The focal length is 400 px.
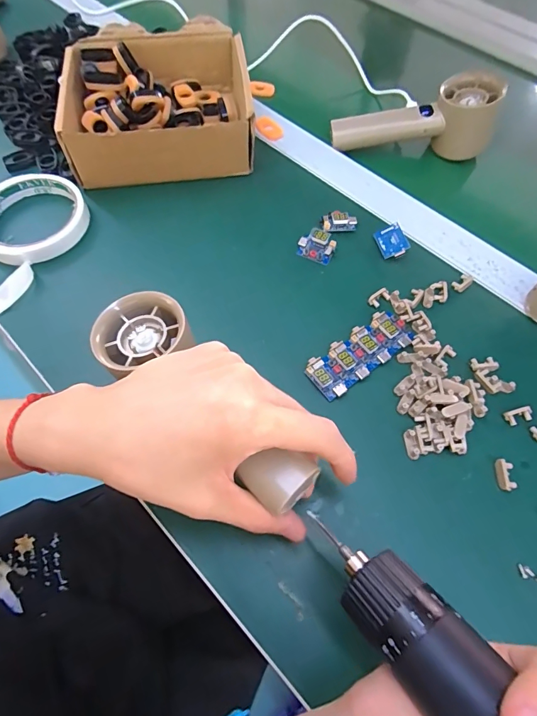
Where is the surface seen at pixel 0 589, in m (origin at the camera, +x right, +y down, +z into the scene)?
(-0.212, 0.183, 0.316)

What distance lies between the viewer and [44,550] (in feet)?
1.054

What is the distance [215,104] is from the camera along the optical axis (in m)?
0.415

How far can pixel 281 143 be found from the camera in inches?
16.22

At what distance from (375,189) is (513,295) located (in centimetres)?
15.7

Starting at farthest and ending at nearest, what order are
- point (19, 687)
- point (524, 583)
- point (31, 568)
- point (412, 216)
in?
point (412, 216) → point (31, 568) → point (19, 687) → point (524, 583)

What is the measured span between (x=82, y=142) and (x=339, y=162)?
23.3cm

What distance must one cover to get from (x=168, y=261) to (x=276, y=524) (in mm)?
246

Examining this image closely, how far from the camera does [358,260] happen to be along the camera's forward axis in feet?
1.117

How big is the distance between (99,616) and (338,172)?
43.4 centimetres

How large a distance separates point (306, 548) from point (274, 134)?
0.387m

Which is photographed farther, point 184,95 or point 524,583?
point 184,95

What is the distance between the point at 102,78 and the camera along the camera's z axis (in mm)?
380

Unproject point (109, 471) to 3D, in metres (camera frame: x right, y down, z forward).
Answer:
(-0.074, 0.053, 0.187)

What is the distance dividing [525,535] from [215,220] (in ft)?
1.089

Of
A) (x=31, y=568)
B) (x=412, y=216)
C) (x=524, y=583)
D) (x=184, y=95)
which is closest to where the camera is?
(x=524, y=583)

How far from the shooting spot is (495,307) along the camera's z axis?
32.0 cm

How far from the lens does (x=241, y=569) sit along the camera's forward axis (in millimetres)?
240

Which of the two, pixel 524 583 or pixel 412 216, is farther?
pixel 412 216

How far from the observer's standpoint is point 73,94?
36.7cm

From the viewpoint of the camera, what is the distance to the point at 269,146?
1.337 ft

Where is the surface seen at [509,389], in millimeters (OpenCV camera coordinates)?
(171, 22, 283)
